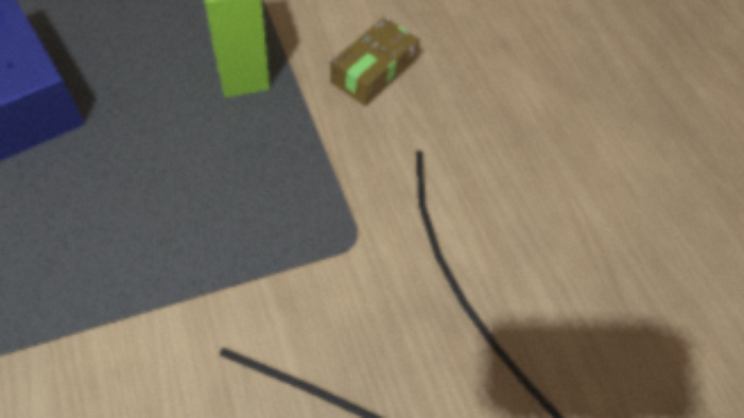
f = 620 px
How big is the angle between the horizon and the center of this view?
Roughly 59 degrees.
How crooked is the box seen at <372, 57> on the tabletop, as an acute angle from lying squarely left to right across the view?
Roughly 51 degrees.
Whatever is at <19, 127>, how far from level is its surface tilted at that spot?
Roughly 90 degrees.
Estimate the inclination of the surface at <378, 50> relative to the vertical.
Roughly 90 degrees.
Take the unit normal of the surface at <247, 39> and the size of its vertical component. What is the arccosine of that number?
Roughly 90 degrees.
